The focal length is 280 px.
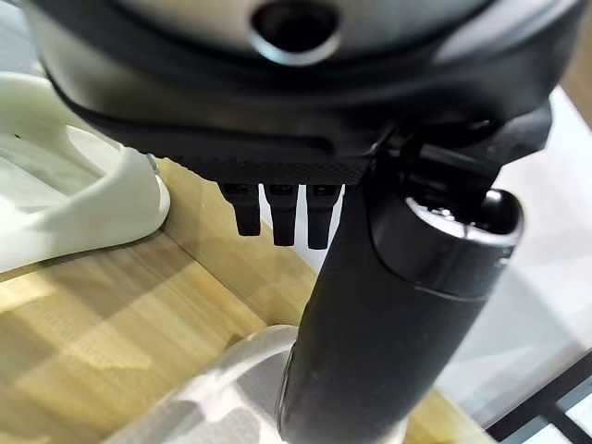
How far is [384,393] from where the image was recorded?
2.88 inches

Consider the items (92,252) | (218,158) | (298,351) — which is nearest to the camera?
(218,158)

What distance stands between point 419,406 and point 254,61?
350mm

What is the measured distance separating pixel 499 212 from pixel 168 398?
0.469ft

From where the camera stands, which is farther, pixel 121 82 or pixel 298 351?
pixel 298 351

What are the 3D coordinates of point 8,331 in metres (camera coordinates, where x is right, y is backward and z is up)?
(-0.116, -0.106, -0.038)

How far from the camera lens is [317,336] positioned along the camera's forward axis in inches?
3.12

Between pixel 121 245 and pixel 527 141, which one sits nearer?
pixel 527 141

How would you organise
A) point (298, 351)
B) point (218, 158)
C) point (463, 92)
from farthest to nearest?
point (298, 351) → point (218, 158) → point (463, 92)

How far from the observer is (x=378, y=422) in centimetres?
8.0

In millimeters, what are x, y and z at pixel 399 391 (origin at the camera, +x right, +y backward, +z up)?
(23, -72, -40)

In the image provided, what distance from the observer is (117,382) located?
4.80 inches

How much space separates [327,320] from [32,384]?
0.113 meters

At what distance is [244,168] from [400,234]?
0.046 metres

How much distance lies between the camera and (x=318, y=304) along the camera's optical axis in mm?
80

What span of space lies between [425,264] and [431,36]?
3.6 cm

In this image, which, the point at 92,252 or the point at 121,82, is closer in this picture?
the point at 121,82

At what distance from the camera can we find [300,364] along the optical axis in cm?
9.1

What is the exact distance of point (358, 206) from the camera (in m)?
0.060

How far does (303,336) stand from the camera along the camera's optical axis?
0.289 feet

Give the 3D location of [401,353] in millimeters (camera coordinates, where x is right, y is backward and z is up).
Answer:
(21, -65, -28)

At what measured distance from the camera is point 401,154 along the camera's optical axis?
53 millimetres

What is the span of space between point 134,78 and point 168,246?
0.217m
